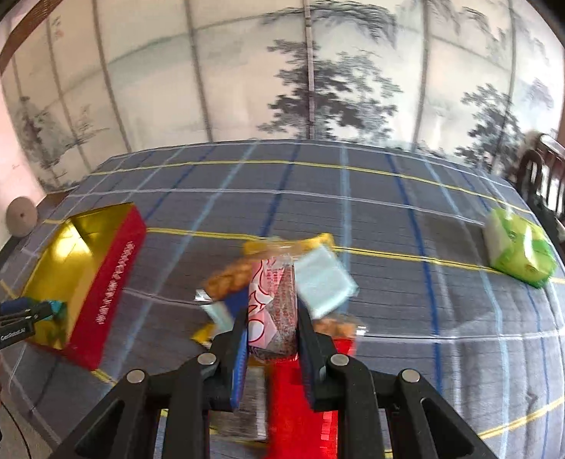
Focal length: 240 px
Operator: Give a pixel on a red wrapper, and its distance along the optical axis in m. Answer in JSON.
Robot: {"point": [299, 415], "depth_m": 0.125}
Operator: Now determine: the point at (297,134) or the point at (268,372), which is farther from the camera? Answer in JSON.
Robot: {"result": "point at (297,134)"}
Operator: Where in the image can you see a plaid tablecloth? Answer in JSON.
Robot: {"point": [410, 224]}
